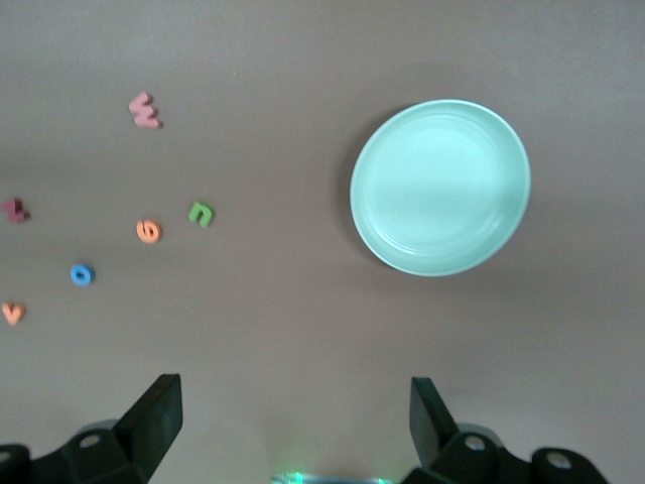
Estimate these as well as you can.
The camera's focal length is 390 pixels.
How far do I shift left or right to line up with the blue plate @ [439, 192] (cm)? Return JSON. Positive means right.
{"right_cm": 14.7}

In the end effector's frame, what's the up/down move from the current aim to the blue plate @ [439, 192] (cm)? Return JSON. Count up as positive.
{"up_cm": 8.5}

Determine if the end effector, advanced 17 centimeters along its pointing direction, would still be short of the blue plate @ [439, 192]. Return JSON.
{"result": true}

